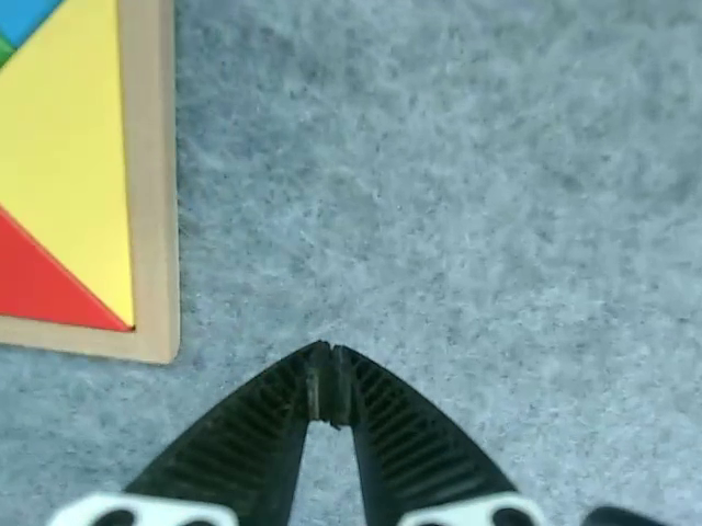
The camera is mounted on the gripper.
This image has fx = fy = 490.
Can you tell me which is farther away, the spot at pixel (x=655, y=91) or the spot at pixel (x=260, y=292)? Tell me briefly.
The spot at pixel (x=260, y=292), it's more distant.
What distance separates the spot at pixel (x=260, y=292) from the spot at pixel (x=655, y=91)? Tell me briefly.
Estimated: 12.1 cm.
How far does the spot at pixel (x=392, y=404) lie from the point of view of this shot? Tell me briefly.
10.2 cm from the camera.
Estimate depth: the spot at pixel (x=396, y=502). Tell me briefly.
Depth: 8.0 cm.
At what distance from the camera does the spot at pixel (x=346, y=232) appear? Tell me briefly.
I'd estimate 14.3 cm.
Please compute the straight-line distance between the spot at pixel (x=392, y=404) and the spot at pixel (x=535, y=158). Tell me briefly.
The distance is about 7.7 cm.
